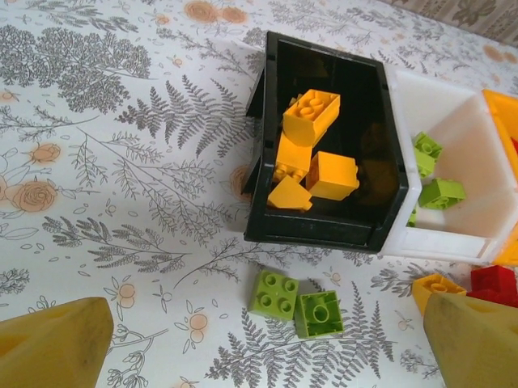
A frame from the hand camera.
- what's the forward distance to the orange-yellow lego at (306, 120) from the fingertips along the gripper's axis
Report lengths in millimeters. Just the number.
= 195
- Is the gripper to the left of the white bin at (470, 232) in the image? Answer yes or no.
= Yes.
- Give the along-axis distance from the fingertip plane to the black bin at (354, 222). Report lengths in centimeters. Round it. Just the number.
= 15
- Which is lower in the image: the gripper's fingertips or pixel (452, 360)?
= Pixel (452, 360).
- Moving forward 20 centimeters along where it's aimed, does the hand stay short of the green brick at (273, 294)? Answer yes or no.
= No.
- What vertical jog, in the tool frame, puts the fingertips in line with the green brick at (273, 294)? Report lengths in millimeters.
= 102 down
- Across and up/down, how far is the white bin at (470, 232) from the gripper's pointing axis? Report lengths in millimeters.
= 207 to the right; 99 down
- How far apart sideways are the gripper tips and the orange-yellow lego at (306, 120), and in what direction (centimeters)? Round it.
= 3 to the right
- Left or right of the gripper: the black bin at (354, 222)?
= right
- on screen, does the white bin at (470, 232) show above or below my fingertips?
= Above.
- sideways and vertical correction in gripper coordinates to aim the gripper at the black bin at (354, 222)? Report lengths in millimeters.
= 74 to the right; 63 down
